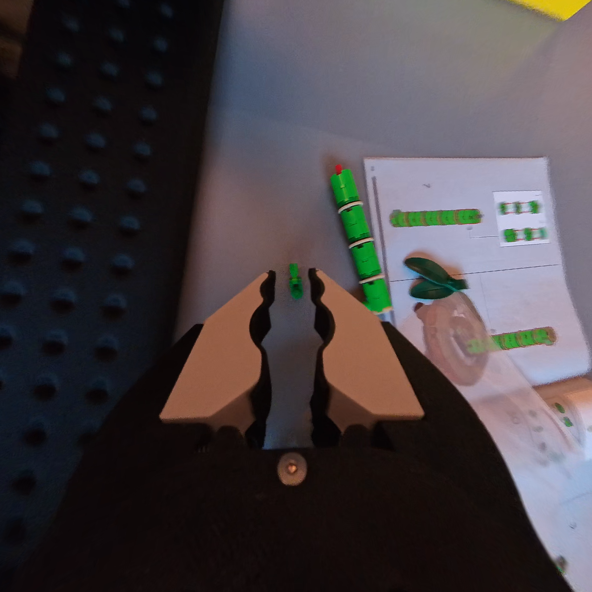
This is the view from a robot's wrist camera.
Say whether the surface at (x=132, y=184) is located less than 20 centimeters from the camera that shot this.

Yep.

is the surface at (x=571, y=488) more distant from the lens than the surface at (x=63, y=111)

Yep.

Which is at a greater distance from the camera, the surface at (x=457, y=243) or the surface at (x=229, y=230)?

The surface at (x=457, y=243) lies farther out.

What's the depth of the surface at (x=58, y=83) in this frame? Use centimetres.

The depth is 13.6 centimeters.

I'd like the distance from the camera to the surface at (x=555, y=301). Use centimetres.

Roughly 21.3 centimeters from the viewpoint.

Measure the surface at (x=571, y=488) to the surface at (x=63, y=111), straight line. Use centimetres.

Just about 44.1 centimeters.

